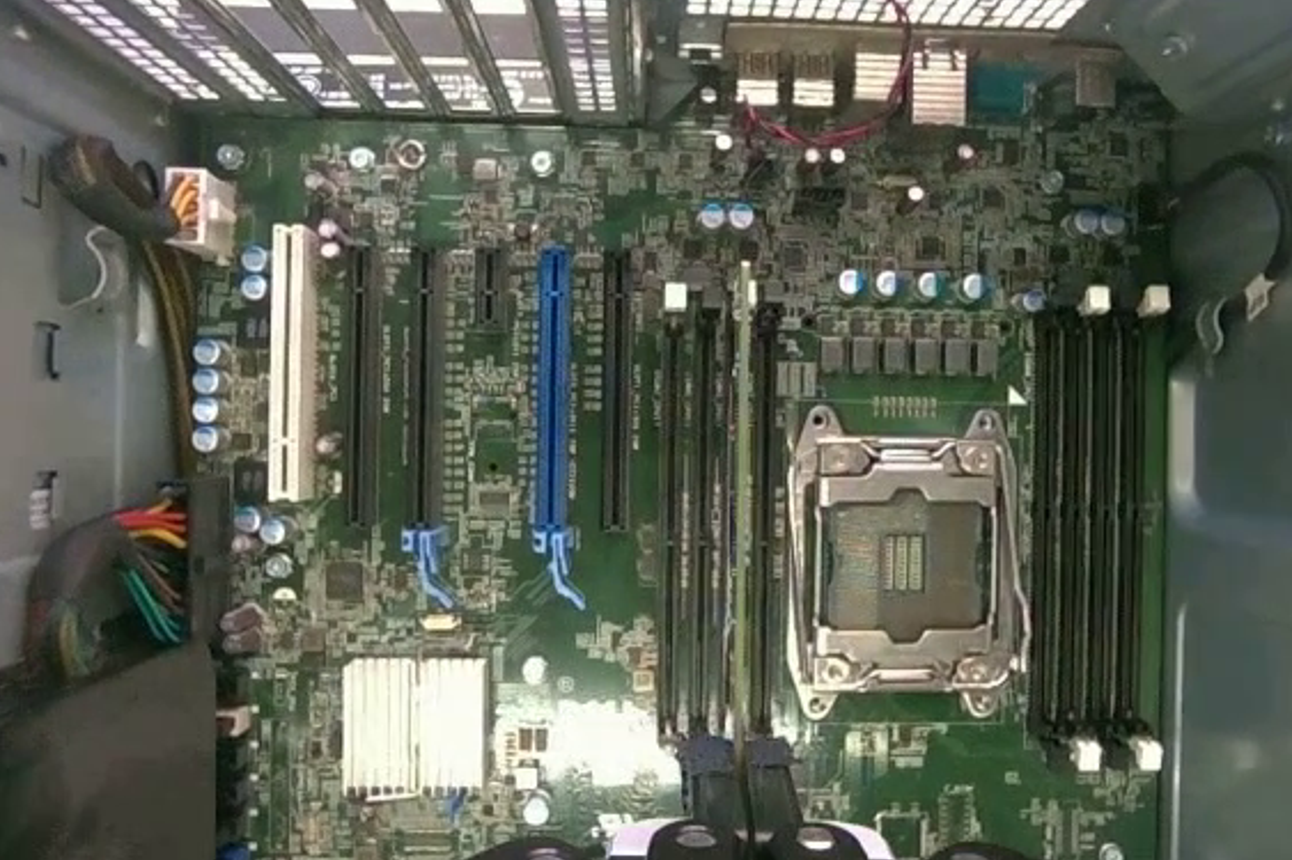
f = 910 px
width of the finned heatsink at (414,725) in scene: 0.045 m
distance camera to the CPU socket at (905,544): 0.299 m
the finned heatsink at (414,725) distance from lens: 0.286 m
